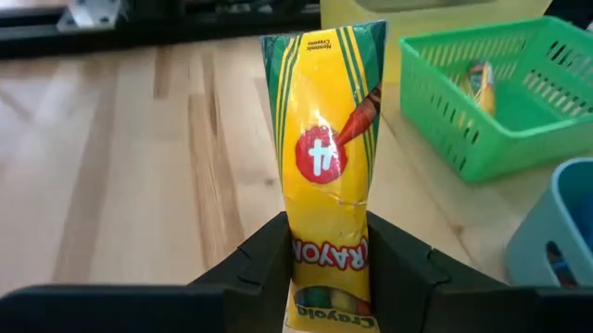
Input: whats the distance to the crayon box seen at 326,158 from the gripper fingers
I need it in cm. A rough figure will do.
Output: Right now, the crayon box seen at 326,158 is 4 cm from the gripper tips.
